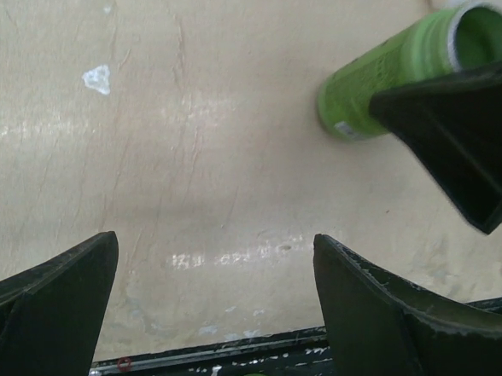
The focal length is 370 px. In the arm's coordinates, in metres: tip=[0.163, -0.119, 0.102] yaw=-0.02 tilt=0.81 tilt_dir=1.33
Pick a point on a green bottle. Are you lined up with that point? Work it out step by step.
Green bottle: at (465, 37)
Spot straight below the gripper: (186, 208)
Error right in the image ≈ 0.122 m
Error up in the image ≈ 0.092 m
Image right, in the arm's axes = (cos(yaw), sin(yaw)) = (cos(-0.02), sin(-0.02)) = (1.000, -0.020)
Image up, in the arm's axes = (-sin(yaw), cos(yaw)) = (0.020, 1.000)
Move = error right * image right + error up * image up = 0.122 * (1.000, -0.020) + 0.092 * (0.020, 1.000) = (0.124, 0.090) m
New position = tip + move = (0.163, -0.119) + (0.124, 0.090) = (0.287, -0.029) m
Length of the move = sqrt(0.124^2 + 0.090^2) = 0.153 m
Lined up (within 0.02 m)? 0.153 >= 0.02, so no
